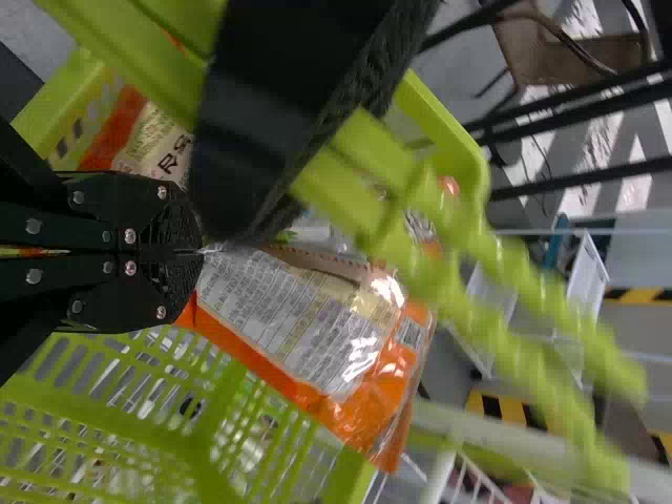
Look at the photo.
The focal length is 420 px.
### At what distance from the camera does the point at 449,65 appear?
196 cm.

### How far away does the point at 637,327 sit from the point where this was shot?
165 cm.

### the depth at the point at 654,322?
162 cm.

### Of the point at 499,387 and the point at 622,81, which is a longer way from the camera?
The point at 499,387.

